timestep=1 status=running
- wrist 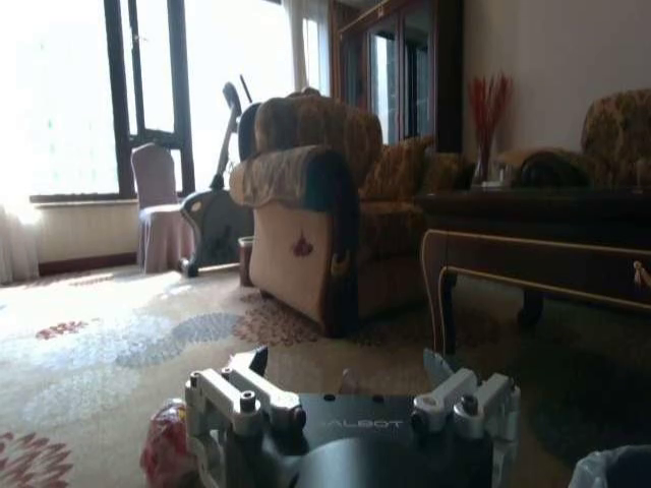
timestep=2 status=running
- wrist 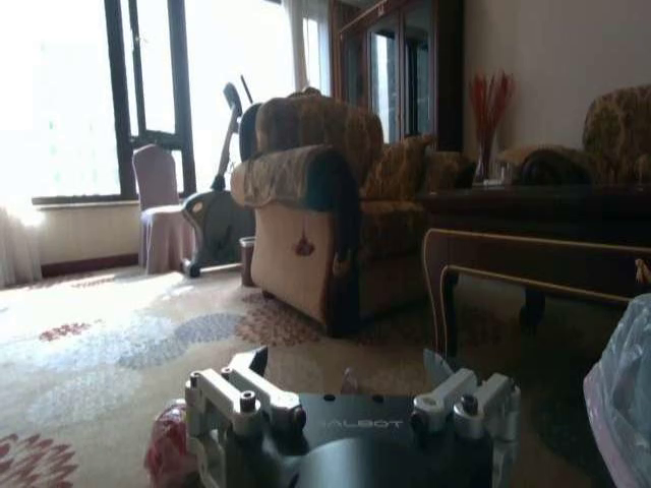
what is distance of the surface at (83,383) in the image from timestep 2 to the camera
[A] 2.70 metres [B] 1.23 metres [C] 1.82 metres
B
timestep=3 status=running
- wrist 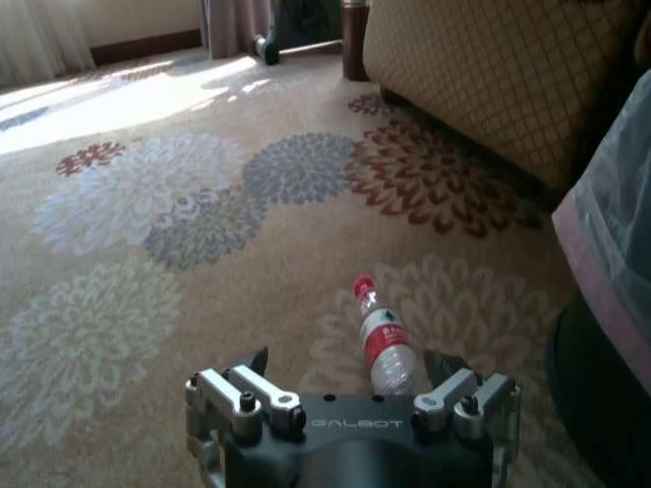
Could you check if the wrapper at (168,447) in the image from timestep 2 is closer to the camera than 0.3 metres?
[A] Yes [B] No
B
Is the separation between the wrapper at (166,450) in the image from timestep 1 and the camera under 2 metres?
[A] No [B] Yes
B
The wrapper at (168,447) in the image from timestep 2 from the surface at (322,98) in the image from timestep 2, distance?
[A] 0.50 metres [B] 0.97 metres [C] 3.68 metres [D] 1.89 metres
D
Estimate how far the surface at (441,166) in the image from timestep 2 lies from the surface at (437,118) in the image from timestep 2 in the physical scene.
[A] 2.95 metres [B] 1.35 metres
B
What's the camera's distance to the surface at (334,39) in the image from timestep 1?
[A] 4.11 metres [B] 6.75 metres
A
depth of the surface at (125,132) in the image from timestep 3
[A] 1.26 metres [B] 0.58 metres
A
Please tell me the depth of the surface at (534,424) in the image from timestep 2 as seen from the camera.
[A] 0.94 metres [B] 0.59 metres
A
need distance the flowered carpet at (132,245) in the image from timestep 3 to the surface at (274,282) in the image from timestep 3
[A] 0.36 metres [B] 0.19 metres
A
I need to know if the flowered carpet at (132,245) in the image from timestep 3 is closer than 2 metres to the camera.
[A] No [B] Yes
B
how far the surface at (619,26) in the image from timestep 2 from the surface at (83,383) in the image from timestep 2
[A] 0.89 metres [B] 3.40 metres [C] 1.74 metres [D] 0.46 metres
B
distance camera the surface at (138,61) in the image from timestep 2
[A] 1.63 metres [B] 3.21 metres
B
